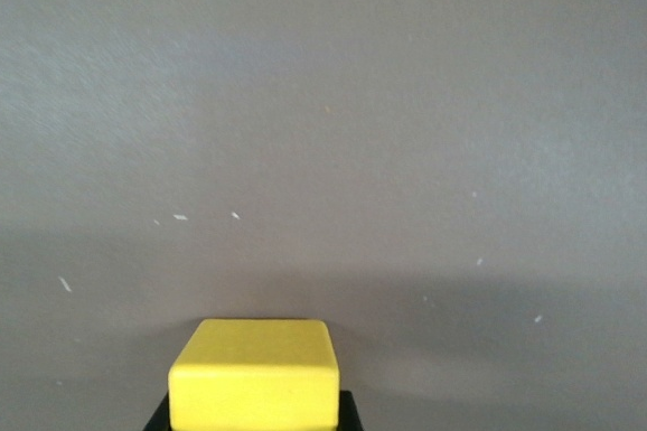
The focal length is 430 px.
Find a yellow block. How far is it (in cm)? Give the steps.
Location: (252, 383)
Opposite edges: (170, 418), (337, 418)
Apparent size = 337 - 170 = 167 px
Actual size ≈ 4.9 cm
Distance from the camera = focal length × actual size / apparent size = 430 × 4.9 / 167 = 12.6 cm
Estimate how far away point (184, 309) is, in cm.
17.4
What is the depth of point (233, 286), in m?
0.173
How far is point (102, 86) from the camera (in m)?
0.161
